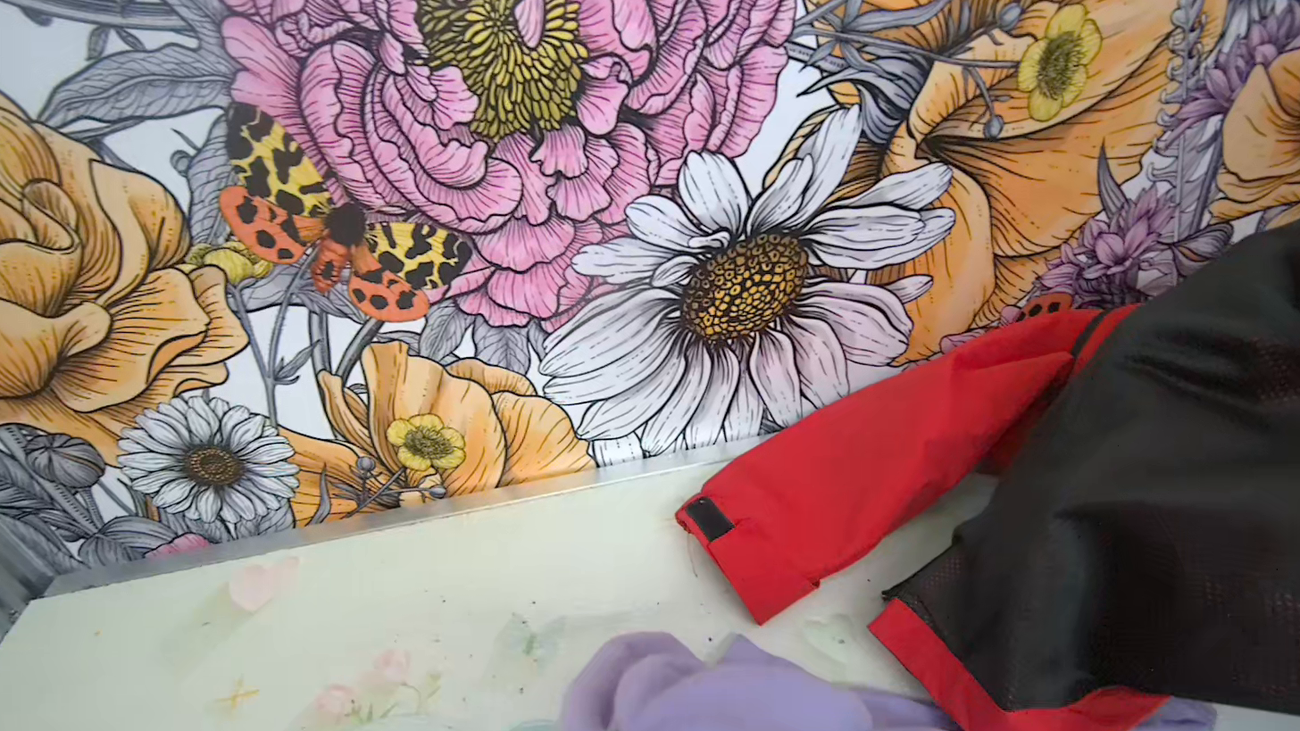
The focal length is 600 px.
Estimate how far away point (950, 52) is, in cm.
40.4
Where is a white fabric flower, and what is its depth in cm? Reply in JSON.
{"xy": [728, 336], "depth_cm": 49.8}
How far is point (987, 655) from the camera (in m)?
0.306
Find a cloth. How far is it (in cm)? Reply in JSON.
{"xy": [1245, 536], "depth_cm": 23.7}
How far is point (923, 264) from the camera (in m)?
0.491
